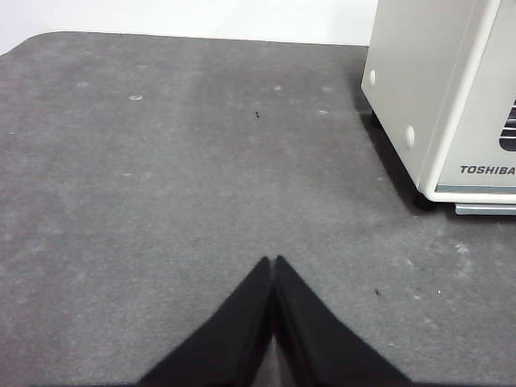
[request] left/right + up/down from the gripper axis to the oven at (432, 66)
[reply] right 0.111 m / up 0.034 m
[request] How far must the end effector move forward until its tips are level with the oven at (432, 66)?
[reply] about 0.197 m
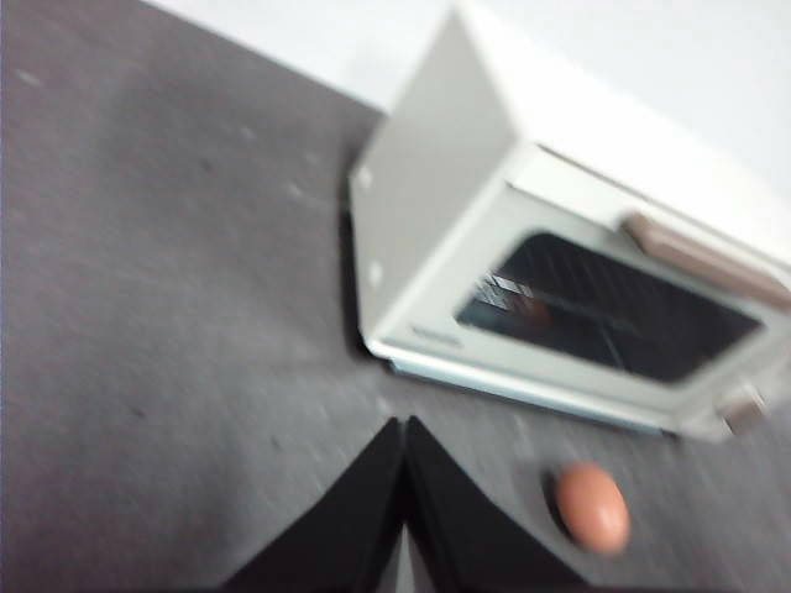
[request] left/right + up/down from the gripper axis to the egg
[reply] right 0.123 m / down 0.192 m
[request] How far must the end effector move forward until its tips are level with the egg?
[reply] about 0.198 m
